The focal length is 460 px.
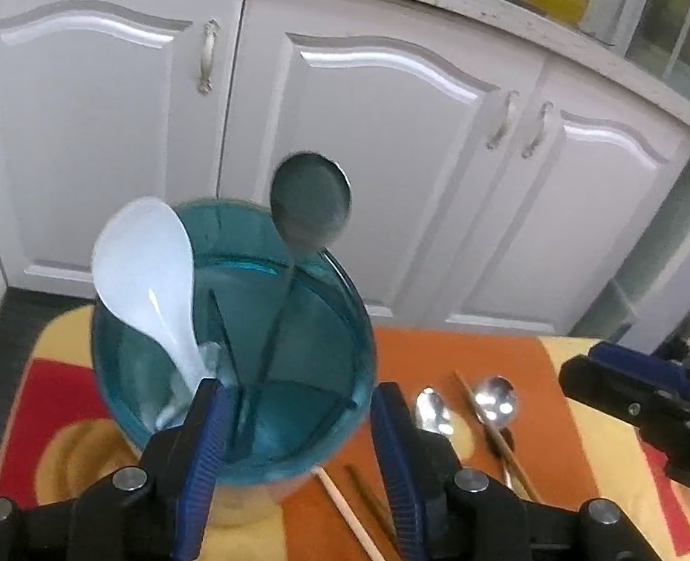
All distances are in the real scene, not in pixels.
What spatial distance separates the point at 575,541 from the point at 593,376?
0.340 feet

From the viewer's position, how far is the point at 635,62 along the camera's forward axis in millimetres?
911

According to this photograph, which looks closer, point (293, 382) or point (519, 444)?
point (293, 382)

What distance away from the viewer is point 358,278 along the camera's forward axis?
2.852 feet

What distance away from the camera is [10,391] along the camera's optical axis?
0.669m

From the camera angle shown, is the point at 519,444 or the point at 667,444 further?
the point at 519,444

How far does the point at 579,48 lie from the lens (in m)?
0.553

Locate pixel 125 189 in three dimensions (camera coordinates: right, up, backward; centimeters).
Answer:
(-35.2, 15.0, -67.1)

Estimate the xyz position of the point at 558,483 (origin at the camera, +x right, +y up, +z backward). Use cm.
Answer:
(17.1, -15.5, -30.5)

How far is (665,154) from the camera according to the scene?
0.719 meters

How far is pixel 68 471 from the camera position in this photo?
0.220 metres

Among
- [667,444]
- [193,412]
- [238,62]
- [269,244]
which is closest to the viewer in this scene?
[193,412]

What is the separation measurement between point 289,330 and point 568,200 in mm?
737

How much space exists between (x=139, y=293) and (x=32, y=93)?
22.97 inches

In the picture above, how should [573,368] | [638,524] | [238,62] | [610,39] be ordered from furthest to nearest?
[610,39]
[238,62]
[638,524]
[573,368]

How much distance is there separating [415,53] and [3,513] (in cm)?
64.8

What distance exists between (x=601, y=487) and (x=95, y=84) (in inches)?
29.81

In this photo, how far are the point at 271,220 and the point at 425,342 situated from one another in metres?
0.210

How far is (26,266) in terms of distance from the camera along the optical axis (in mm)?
757

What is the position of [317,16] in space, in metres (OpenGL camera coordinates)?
(-0.028, 0.342, -0.525)

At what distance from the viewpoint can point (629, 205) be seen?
80.5cm

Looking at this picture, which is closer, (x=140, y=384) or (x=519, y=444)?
(x=140, y=384)

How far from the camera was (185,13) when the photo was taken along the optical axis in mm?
493
